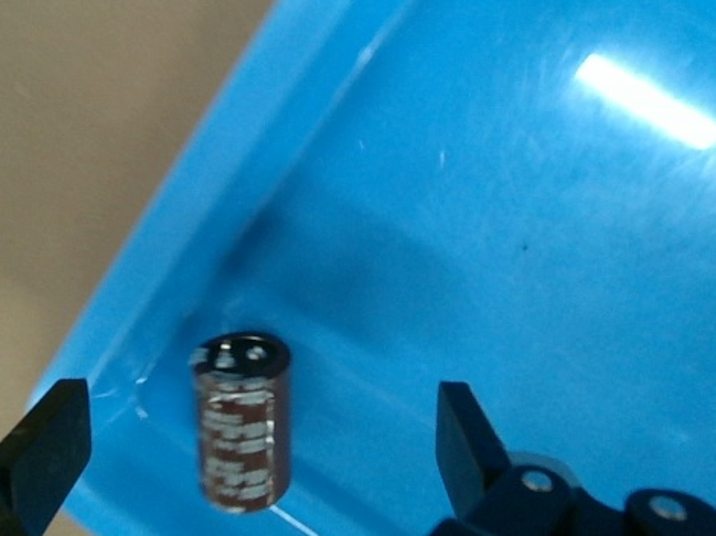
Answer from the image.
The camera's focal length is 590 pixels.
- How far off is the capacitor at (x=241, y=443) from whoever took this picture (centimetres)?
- About 16.0 centimetres.
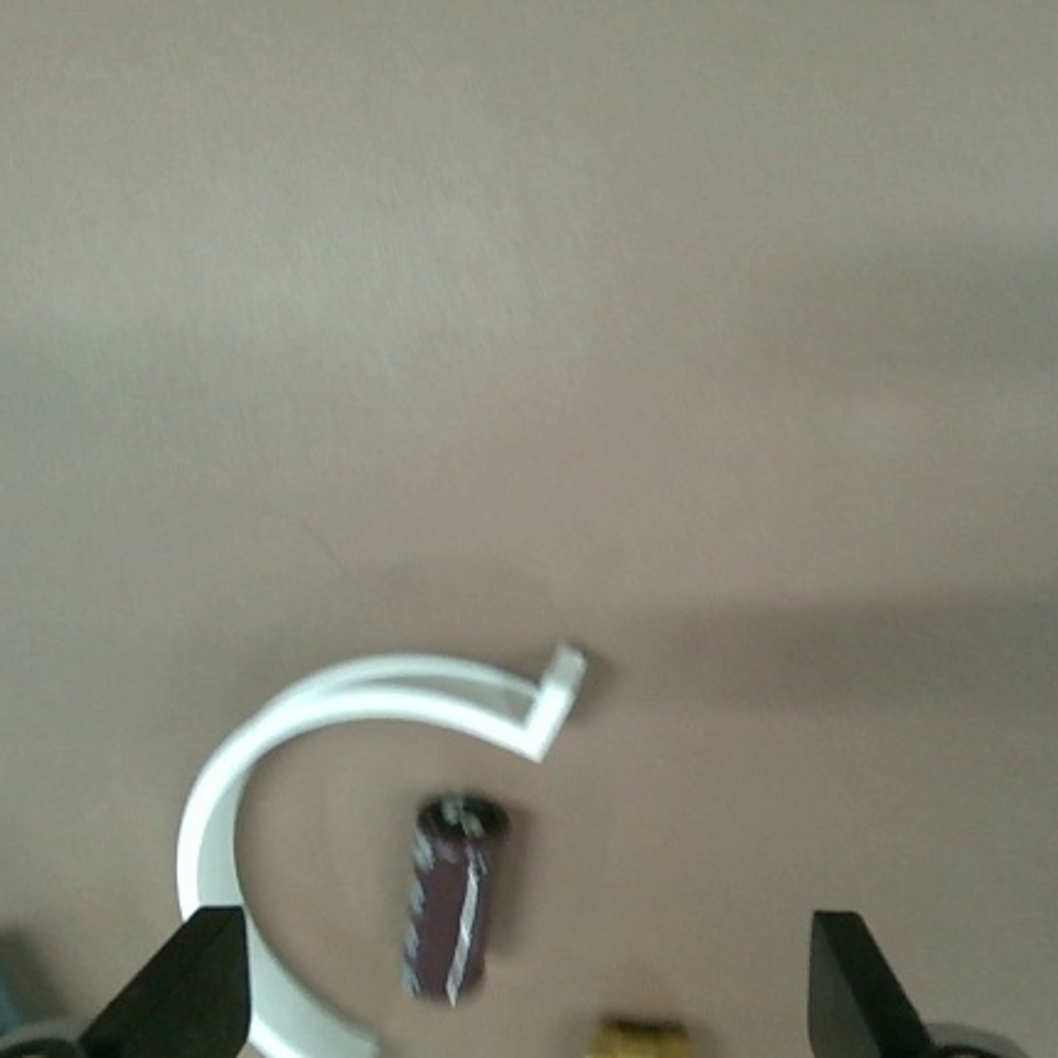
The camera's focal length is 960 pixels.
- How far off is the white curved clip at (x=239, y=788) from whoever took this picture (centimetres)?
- About 31.7 centimetres.
